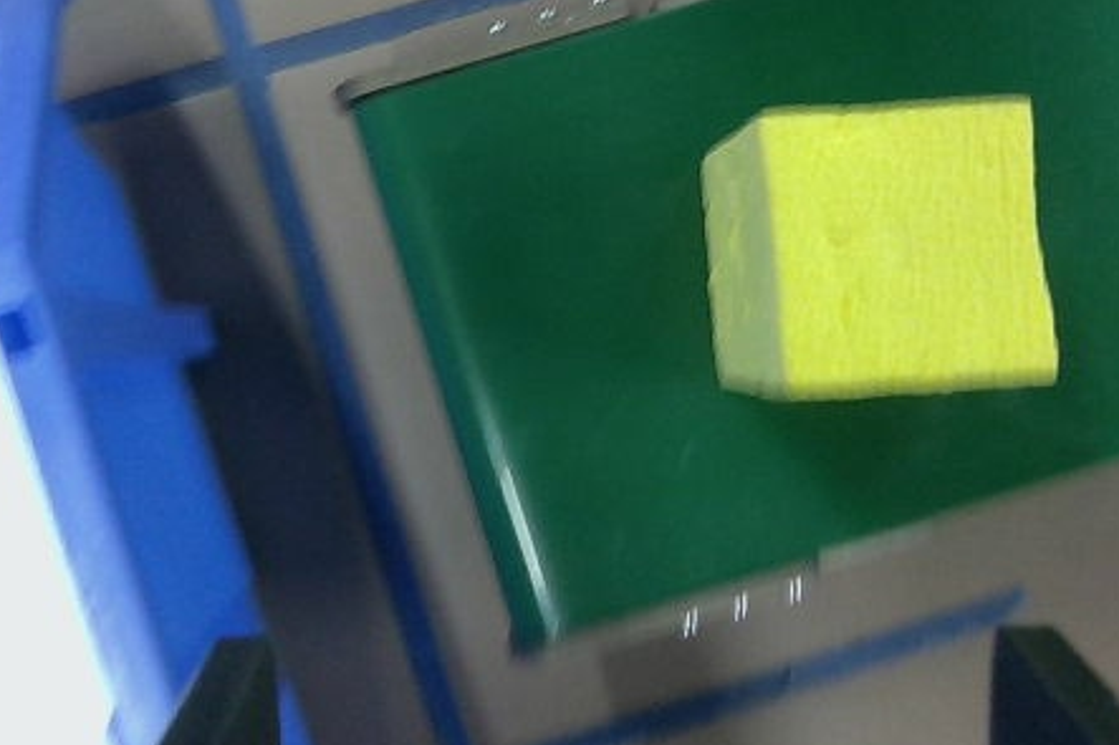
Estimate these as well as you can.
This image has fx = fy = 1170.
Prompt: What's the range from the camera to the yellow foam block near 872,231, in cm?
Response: Approximately 26.0 cm

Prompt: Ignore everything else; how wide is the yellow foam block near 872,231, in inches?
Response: Approximately 2.9 in

